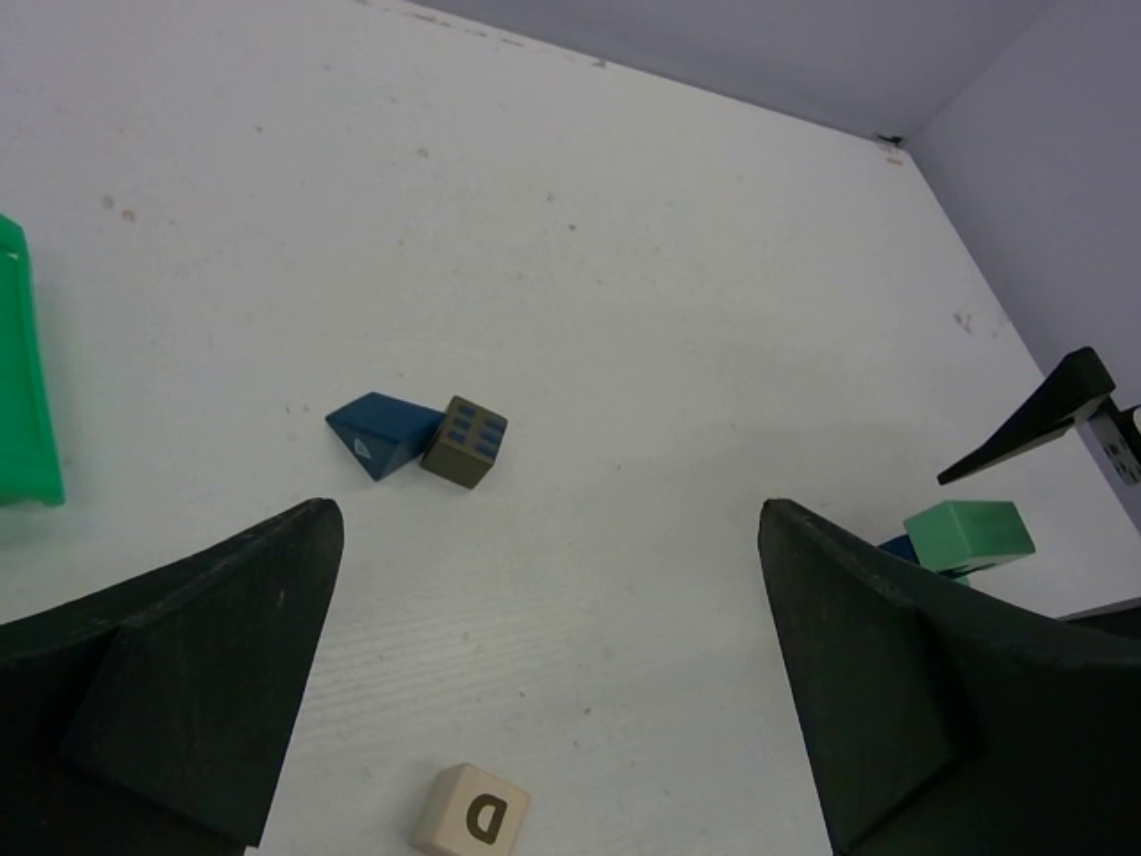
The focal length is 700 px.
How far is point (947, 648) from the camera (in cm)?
7.4
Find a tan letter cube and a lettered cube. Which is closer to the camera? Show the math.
Tan letter cube: pixel (473, 812), depth ≈ 25.2 cm
Lettered cube: pixel (460, 453), depth ≈ 32.5 cm
Comparison: 25.2 < 32.5
Closer to the camera: tan letter cube
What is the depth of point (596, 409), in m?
0.413
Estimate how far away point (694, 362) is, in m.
0.473
